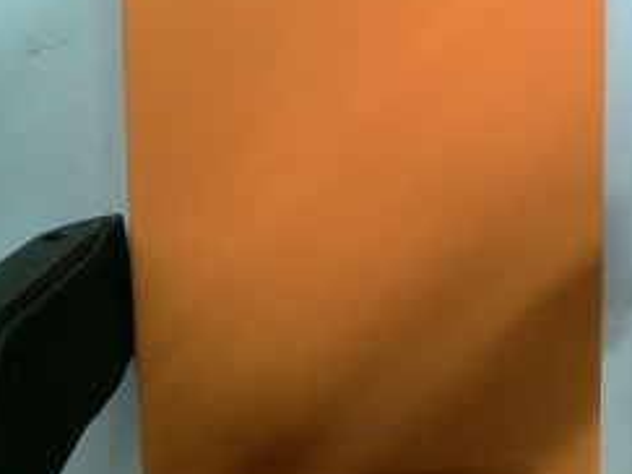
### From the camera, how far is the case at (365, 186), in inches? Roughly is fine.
Looks like 3 in.

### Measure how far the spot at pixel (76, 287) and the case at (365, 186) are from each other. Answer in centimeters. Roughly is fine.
Estimated: 4 cm.

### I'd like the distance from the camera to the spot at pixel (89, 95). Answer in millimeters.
Maybe 97 mm.

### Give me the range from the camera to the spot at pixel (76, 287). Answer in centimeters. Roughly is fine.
Around 7 cm.

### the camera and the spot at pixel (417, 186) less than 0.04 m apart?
No

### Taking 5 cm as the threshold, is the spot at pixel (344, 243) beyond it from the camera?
Yes

